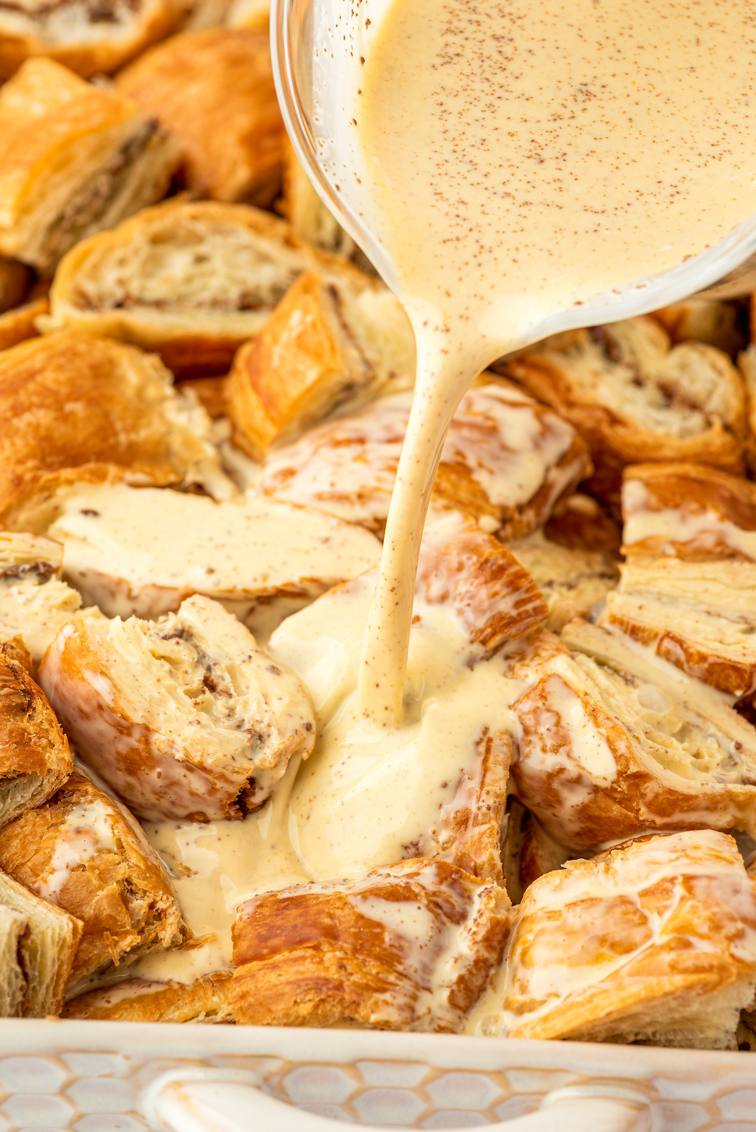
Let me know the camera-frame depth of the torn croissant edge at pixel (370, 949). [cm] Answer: 21.7 centimetres.
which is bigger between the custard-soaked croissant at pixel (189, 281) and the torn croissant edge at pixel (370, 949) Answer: The custard-soaked croissant.
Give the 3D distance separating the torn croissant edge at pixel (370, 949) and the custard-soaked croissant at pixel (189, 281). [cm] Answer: 17.1 centimetres.
